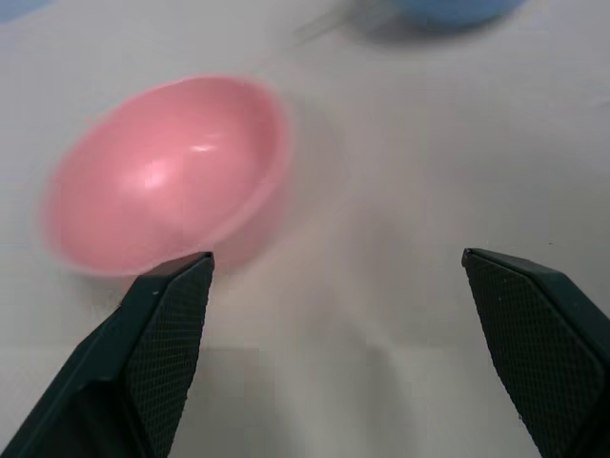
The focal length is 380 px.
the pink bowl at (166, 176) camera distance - 25.8 centimeters
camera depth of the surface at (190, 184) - 25.3 centimeters
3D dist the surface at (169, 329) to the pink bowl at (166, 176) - 20.7 centimeters
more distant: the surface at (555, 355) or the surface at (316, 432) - the surface at (316, 432)
